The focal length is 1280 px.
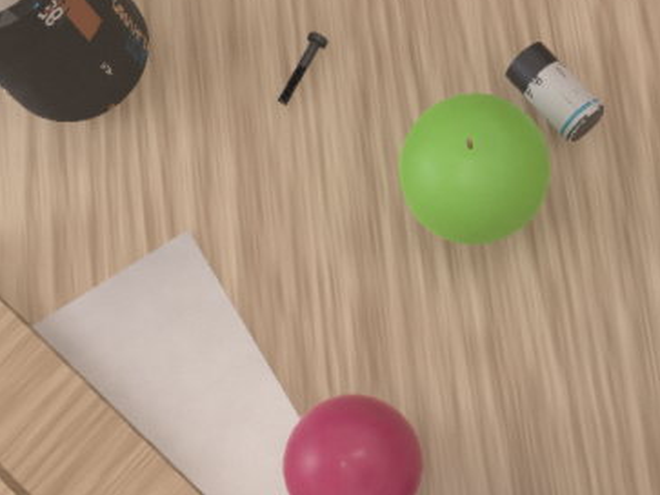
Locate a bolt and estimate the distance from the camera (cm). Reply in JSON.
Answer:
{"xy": [302, 66], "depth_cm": 69.3}

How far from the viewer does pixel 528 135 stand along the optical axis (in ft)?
2.002

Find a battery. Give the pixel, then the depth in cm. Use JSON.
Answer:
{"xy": [555, 91], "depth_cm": 64.8}

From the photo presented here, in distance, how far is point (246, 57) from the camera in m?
0.709

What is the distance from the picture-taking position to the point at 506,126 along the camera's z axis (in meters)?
0.606

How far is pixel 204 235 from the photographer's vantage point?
0.687 metres

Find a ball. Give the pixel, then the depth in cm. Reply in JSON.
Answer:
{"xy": [353, 464], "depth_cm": 57.7}

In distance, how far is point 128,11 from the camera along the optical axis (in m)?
0.679
